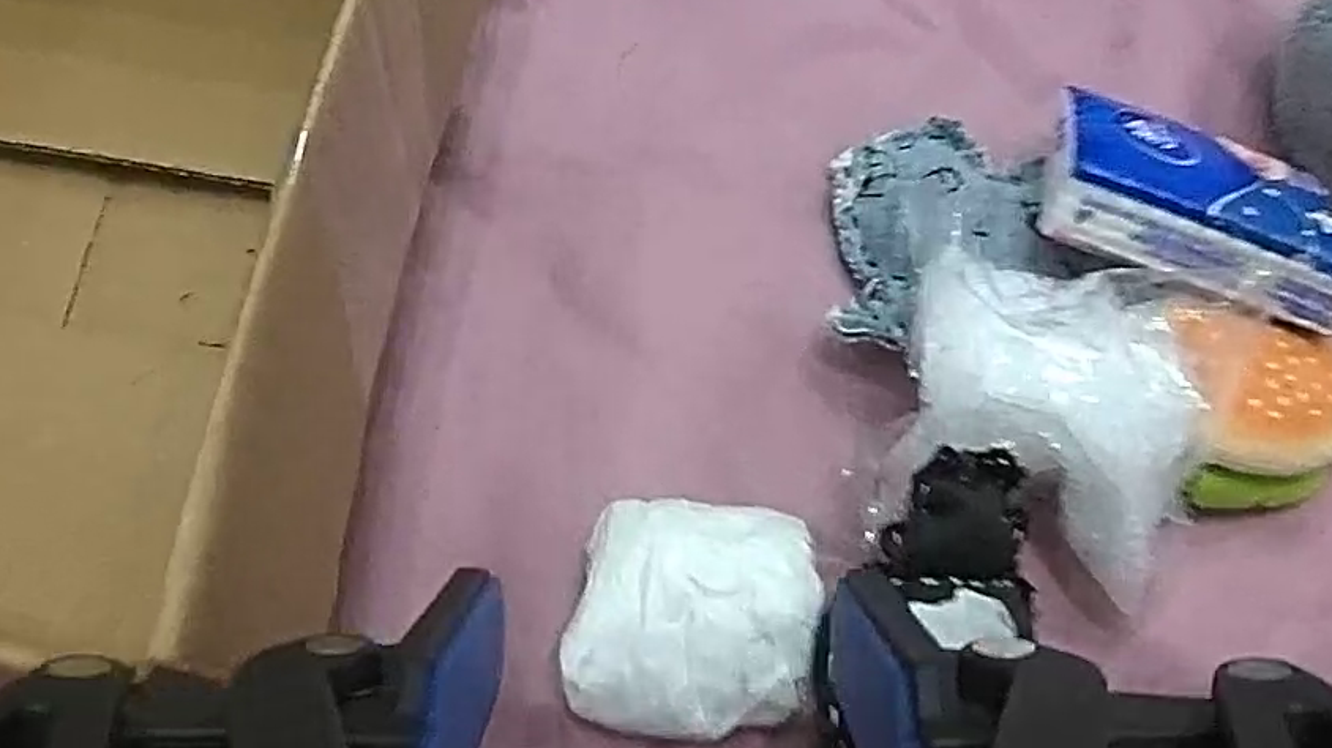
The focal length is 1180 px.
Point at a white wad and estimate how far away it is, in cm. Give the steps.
Position in the image: (693, 636)
Edge pixels: (676, 741), (705, 503)
Span in the image = √((705 − 676)² + (741 − 503)²) = 240 px
Physical span ≈ 4.4 cm
Distance = focal length × physical span / span in the image = 1180 × 4.4 / 240 = 21.6 cm
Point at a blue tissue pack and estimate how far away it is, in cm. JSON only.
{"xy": [1197, 201], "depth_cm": 22.5}
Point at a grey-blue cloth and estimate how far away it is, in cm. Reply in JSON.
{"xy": [906, 201], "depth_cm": 25.9}
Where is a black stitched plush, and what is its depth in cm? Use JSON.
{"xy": [946, 534], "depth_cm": 20.2}
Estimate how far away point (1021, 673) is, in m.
0.095
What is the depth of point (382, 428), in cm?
24.2
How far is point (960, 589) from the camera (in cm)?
20.2
